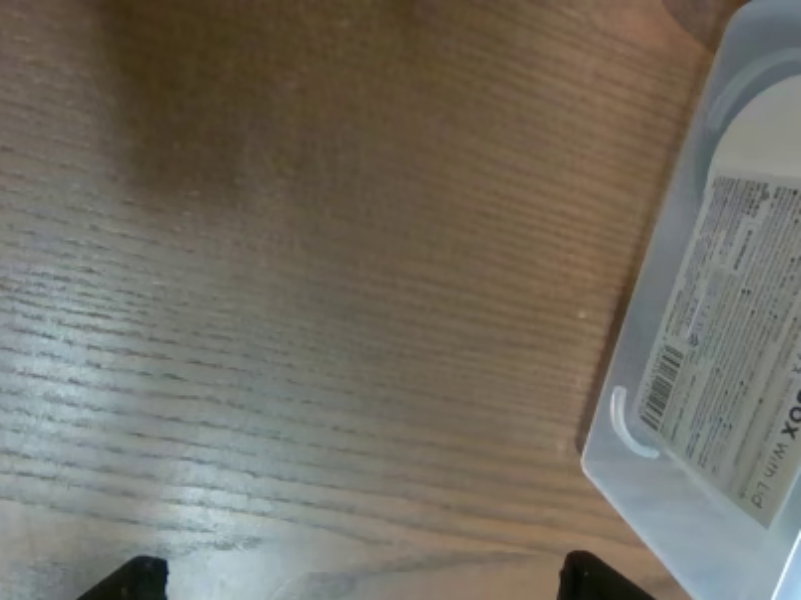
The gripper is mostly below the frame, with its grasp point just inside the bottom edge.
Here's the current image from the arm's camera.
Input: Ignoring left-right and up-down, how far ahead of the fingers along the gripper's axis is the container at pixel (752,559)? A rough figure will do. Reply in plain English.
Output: 0.04 metres along the approach axis.
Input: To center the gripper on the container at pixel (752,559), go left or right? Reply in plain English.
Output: Easy: right.
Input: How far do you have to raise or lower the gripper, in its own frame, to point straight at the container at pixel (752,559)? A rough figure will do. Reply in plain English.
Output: It's 0.03 metres down.
